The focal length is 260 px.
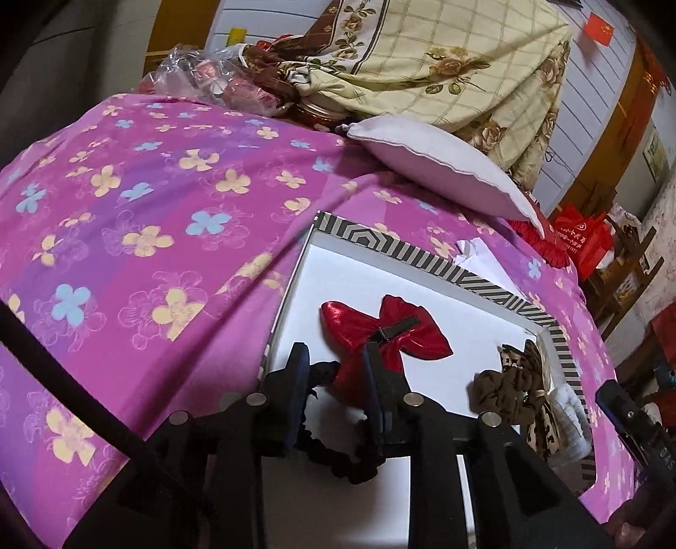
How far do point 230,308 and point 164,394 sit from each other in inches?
2.47

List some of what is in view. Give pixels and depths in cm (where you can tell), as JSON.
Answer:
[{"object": "draped checked cloth", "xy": [444, 55]}, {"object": "shiny red bow hair clip", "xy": [382, 332], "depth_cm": 15.9}, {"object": "gauze ribbon", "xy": [513, 389], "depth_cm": 16.9}, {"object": "black scrunchie", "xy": [338, 460], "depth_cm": 10.8}, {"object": "white pillow", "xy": [435, 163], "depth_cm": 32.8}]

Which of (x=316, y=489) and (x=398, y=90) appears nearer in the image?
(x=316, y=489)

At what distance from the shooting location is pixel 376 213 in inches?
12.36

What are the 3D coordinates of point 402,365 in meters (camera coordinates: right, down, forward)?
(0.041, 0.052, 0.158)

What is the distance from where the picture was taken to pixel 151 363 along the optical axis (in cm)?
11.4

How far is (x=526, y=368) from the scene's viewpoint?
0.602ft

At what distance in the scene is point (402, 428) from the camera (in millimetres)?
69

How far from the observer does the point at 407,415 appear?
0.234 ft

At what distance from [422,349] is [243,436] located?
0.474 feet

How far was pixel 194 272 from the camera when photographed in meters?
0.165

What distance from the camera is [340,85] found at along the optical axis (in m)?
0.543

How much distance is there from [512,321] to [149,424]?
0.348 m

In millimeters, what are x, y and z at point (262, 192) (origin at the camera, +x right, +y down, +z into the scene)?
(-82, -98, 259)

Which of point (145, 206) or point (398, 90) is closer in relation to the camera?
point (145, 206)

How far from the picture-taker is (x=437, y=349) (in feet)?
0.591

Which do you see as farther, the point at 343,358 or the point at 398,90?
the point at 398,90

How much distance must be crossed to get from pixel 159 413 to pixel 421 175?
0.432m
